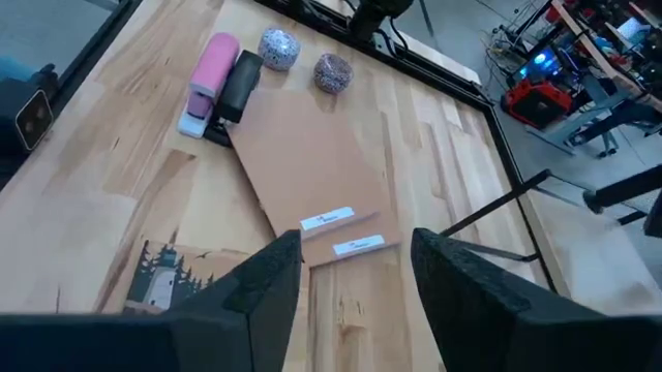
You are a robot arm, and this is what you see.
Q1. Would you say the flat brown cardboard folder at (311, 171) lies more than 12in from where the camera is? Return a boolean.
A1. True

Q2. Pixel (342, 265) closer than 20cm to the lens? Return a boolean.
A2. False

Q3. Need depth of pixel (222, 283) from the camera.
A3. About 6.7cm

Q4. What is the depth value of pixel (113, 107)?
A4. About 36.6cm

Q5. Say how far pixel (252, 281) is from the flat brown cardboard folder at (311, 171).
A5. About 38.8cm

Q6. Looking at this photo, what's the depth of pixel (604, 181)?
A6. About 322.9cm

